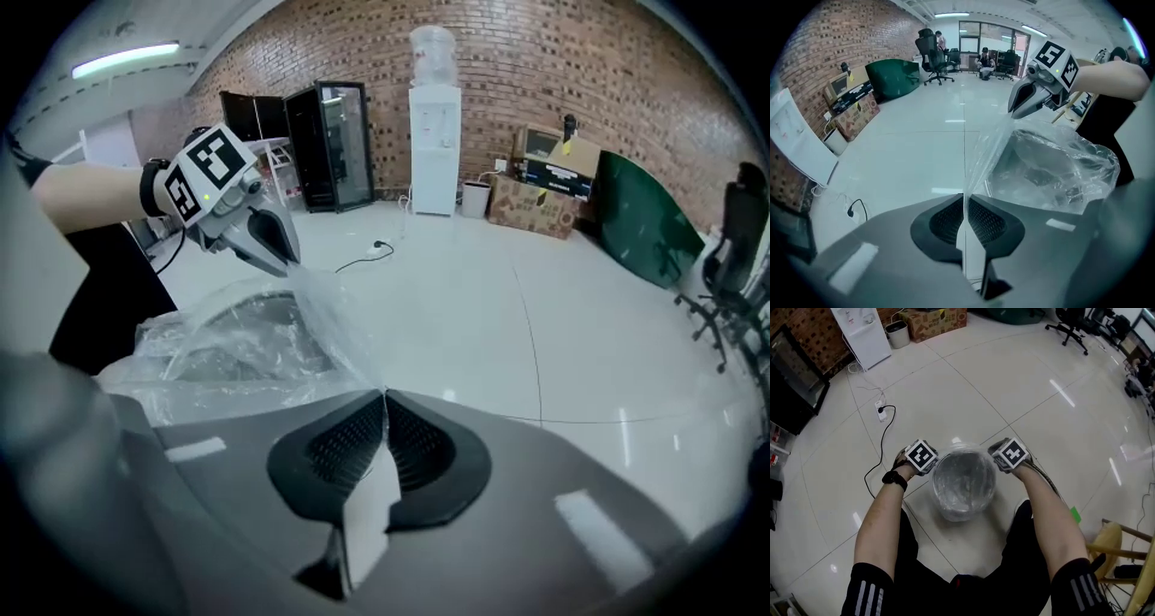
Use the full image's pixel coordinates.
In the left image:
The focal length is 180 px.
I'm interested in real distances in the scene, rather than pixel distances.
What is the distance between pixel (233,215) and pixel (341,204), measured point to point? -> About 154.0 cm
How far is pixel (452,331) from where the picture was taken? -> About 52.3 cm
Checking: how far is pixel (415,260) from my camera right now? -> About 81.5 cm
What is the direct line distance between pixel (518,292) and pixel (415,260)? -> About 45.4 cm
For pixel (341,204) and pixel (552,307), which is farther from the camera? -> Pixel (341,204)
